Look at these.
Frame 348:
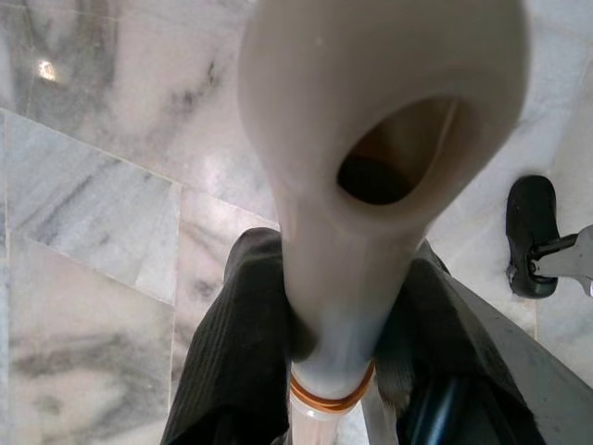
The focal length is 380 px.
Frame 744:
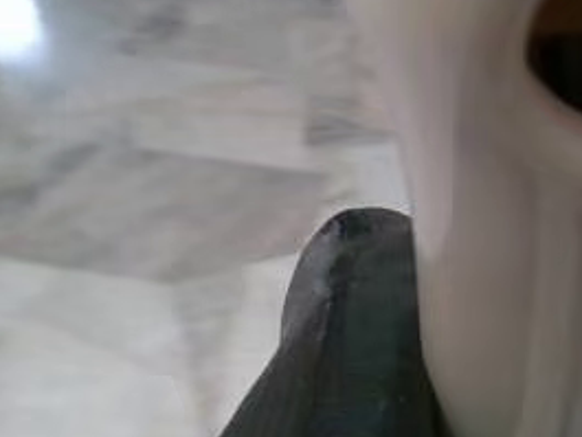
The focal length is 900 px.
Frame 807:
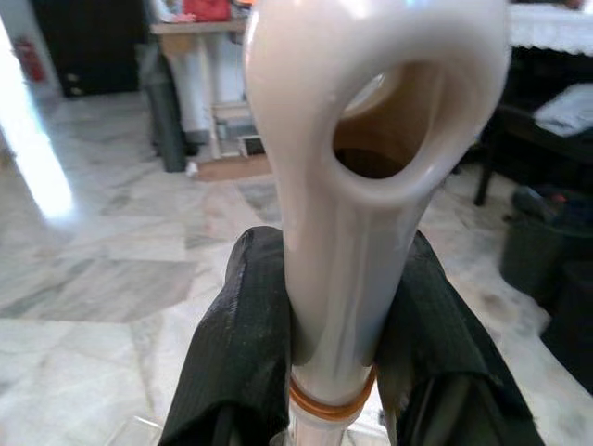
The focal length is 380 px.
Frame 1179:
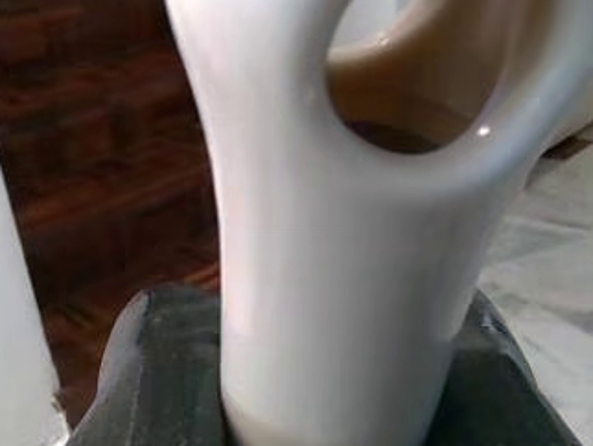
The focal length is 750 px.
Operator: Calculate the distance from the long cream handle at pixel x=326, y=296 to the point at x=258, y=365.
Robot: 0.4 in
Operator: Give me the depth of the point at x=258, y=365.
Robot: 2.5 in
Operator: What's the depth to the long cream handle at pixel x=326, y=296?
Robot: 2.3 in
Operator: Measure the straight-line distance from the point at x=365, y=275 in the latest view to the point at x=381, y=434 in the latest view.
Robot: 0.7 in
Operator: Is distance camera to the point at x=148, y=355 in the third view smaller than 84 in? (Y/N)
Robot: Y
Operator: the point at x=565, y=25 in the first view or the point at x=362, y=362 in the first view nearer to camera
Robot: the point at x=362, y=362 in the first view
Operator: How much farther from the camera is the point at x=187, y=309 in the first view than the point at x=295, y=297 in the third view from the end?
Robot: 24.7 in
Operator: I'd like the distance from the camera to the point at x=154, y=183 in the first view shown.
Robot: 26.7 in
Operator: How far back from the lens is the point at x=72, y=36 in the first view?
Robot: 25.9 in
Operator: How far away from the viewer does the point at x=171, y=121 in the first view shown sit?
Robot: 25.7 in
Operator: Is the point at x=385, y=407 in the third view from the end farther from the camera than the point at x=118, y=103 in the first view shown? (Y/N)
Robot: N
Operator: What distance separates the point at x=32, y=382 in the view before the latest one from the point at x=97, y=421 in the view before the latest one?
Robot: 9.1 in
